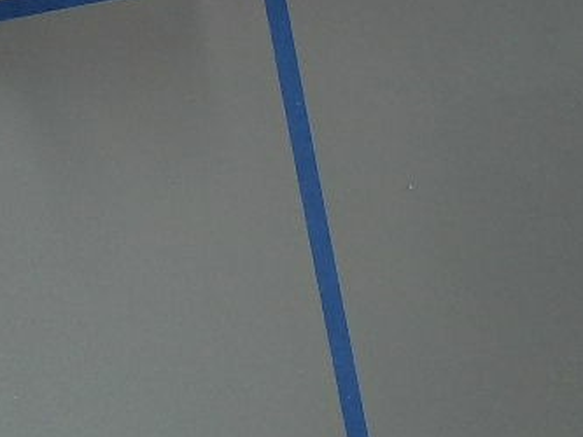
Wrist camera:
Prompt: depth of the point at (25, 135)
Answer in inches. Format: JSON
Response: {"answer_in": 14.7}

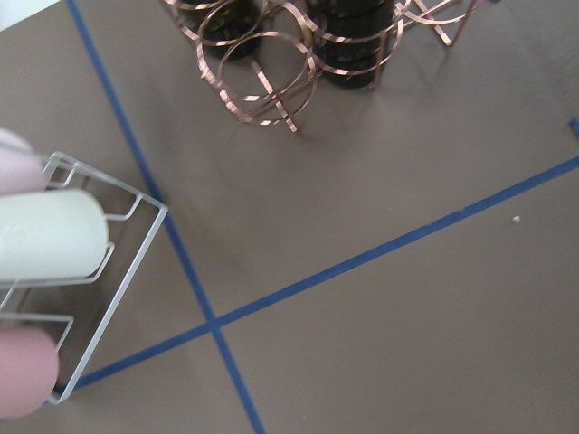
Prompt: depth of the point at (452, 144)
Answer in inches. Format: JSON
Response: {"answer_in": 16.1}

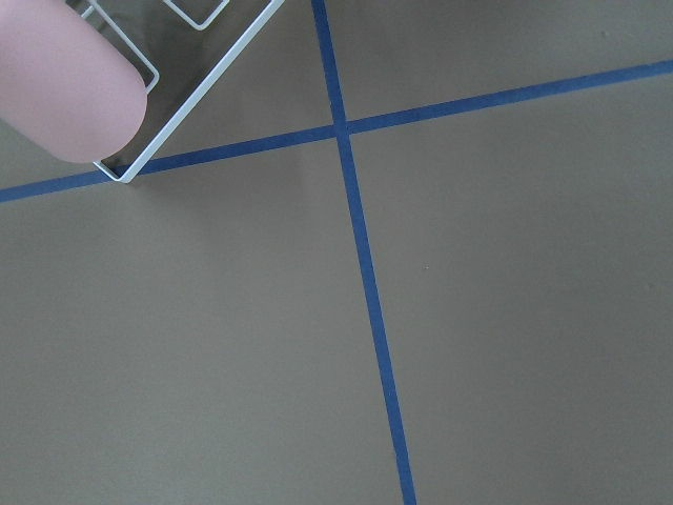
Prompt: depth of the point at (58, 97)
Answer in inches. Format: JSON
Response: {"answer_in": 10.4}

